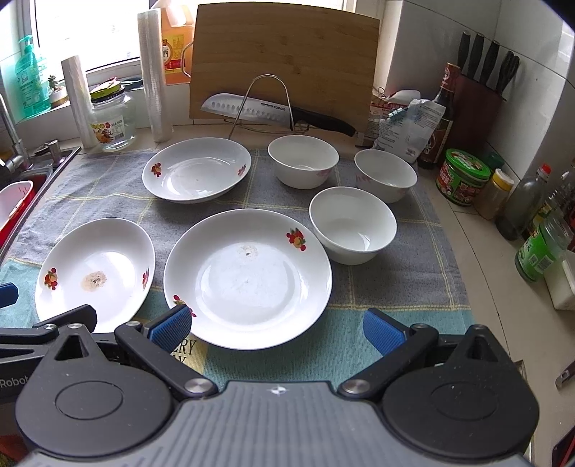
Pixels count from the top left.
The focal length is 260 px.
**Question:** Measure the straight-line distance from the spot at pixel column 355, row 49 to the spot at pixel column 249, row 374. (Unit: inches) Leave out the unit.
**Answer:** 21.9

**Question:** Could you tell me how far apart the spot at pixel column 377, row 153 and the spot at pixel column 428, row 110 really are (inches)? Leave out the unit.
**Answer:** 6.1

**Question:** What's the range from the camera to the spot at pixel column 67, row 176 (inches)? Leave out the unit.
**Answer:** 17.3

**Question:** How far away from the viewer does the spot at pixel column 355, row 49 sit (inches)? Leave out the unit.
**Answer:** 15.5

**Question:** What's the straight distance from the spot at pixel column 452, row 392 over to the spot at pixel column 67, row 176 (inches)? Leave out the unit.
**Answer:** 26.2

**Question:** When you look at this photo, can you tell me which of the two, the spot at pixel column 471, row 276 or the spot at pixel column 377, row 153, is positioned farther away from the camera that took it?
**Answer:** spot at pixel column 377, row 153

**Question:** Which sits in front relative to the camera, the spot at pixel column 452, row 392 or the spot at pixel column 428, row 110?
**Answer:** spot at pixel column 452, row 392

**Question:** Quick sanity check: the spot at pixel column 249, row 374 more than 20 in out from the camera? Reply YES or NO.
**Answer:** NO

